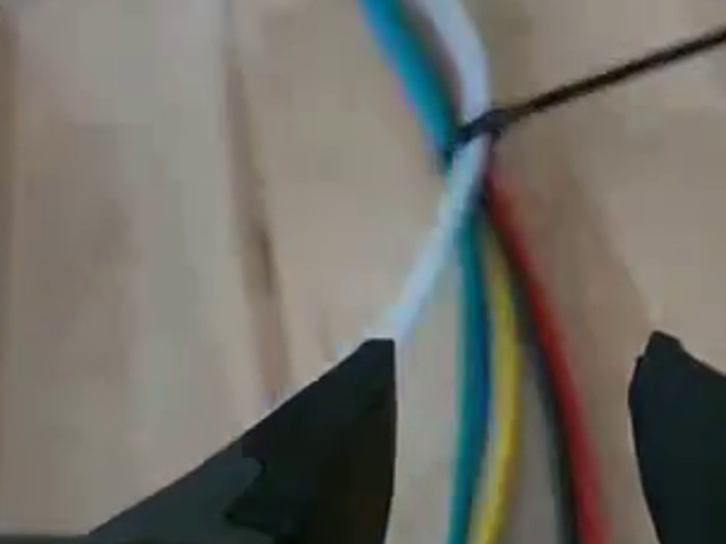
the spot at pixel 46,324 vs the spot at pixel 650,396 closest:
spot at pixel 650,396
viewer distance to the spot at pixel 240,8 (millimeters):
281
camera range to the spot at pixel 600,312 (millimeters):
190
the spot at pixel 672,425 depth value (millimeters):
87
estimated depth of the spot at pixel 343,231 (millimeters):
223
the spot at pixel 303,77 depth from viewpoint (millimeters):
256
